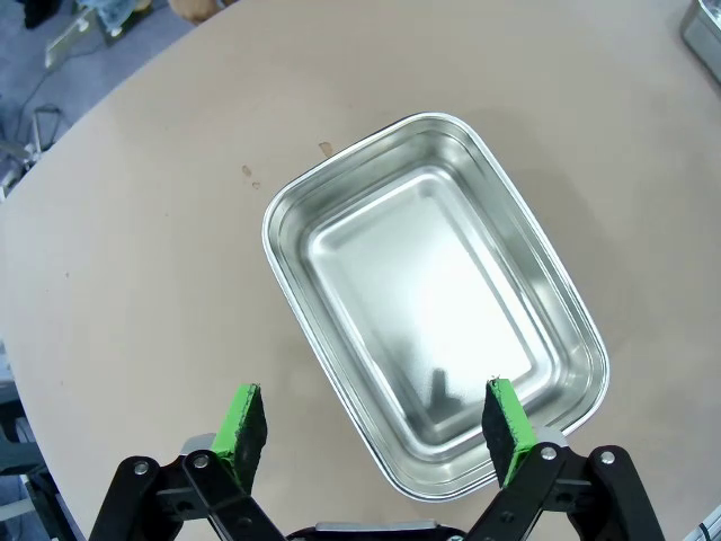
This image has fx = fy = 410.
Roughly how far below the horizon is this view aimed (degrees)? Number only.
79
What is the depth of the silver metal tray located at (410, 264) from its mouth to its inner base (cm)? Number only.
5.1
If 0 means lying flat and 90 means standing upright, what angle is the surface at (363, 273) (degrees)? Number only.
0
